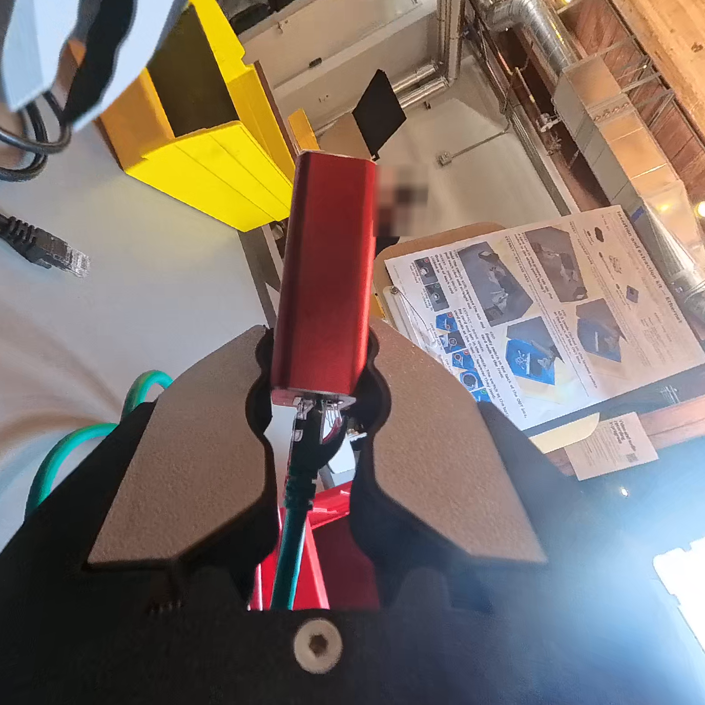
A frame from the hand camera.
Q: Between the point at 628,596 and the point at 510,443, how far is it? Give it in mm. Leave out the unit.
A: 30
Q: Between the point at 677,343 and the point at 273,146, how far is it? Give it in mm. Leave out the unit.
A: 661
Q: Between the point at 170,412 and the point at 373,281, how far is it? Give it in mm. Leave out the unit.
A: 522
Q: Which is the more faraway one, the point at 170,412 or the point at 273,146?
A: point at 273,146
